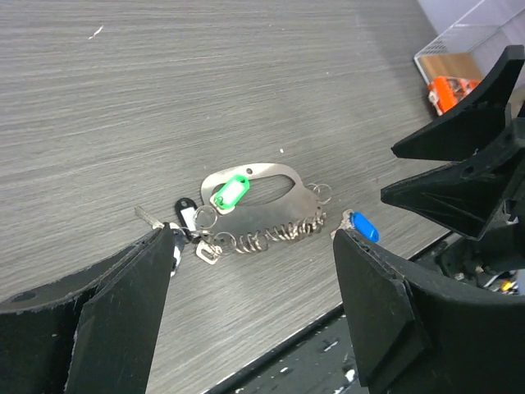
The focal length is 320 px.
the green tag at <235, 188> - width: 2.2 cm
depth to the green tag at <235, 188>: 34.1 cm
